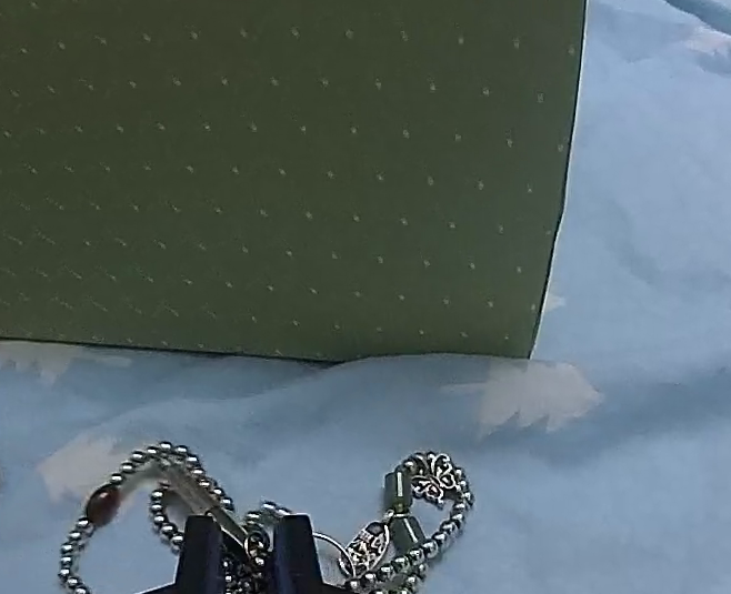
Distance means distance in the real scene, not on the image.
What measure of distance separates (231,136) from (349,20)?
36 millimetres

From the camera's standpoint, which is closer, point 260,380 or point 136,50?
point 136,50

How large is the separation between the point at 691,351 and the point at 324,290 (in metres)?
0.098

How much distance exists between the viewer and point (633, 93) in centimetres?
31.2

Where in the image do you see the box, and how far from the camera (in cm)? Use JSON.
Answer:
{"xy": [178, 153], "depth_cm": 14.1}

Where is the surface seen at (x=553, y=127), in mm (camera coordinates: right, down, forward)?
(38, -33, 128)

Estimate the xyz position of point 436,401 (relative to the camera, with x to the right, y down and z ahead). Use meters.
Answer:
(0.017, 0.024, 0.157)

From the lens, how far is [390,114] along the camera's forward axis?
13.1cm

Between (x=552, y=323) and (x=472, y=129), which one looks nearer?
(x=472, y=129)

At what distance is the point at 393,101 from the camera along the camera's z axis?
5.09 inches

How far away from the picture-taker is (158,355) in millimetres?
176

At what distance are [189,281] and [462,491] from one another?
81 millimetres

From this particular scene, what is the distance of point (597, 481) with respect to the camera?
14.1 centimetres

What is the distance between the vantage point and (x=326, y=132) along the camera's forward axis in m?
0.135

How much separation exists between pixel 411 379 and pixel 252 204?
5.5 cm

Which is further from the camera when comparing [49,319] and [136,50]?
[49,319]

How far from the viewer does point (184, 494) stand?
136mm

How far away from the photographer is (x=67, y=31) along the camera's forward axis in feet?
0.411
